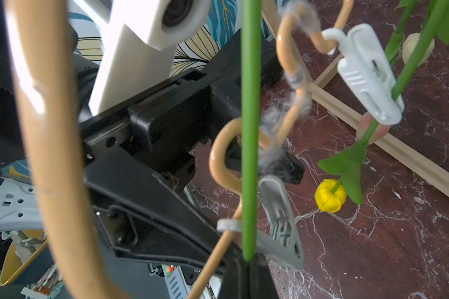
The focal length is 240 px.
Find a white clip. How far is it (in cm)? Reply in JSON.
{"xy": [369, 79], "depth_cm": 12.6}
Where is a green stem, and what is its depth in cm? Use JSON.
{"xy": [249, 82], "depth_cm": 6.7}
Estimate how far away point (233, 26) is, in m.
0.698
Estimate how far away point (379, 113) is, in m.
0.138
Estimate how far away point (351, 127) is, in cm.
45.8
